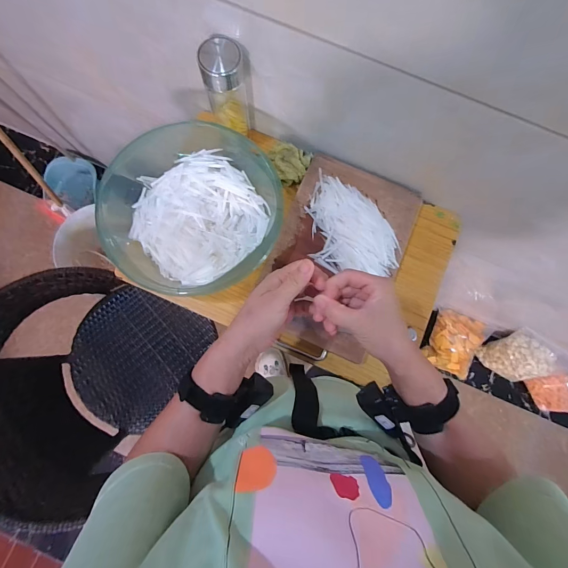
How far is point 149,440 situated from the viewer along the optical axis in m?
0.33

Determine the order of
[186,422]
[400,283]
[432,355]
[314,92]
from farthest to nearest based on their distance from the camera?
[432,355] > [400,283] > [314,92] > [186,422]

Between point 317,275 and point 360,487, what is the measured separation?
0.20 metres

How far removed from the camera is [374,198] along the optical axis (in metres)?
0.63

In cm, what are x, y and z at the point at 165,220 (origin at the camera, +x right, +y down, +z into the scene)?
(-21.0, -11.3, 55.8)

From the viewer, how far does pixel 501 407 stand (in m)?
1.28

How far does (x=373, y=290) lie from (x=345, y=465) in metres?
0.17

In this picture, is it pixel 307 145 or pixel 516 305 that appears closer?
pixel 307 145

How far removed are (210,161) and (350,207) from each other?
28.0 cm

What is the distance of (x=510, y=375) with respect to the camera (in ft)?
3.94

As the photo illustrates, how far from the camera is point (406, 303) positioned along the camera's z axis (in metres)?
0.64

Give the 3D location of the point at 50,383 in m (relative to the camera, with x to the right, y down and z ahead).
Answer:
(-0.616, 0.263, 0.829)

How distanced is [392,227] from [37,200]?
1507mm

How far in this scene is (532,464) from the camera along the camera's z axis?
3.959 feet

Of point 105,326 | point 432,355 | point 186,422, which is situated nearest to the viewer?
point 186,422

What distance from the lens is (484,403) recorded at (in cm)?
128.4

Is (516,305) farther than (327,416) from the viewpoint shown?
Yes

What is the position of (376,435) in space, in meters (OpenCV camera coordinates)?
(0.112, 0.184, 0.380)

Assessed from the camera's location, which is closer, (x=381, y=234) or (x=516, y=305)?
(x=381, y=234)

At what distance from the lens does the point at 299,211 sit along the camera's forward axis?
62.1cm

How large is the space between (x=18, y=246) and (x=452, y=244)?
5.477 feet

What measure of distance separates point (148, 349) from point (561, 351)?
137.8 cm

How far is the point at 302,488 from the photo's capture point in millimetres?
249
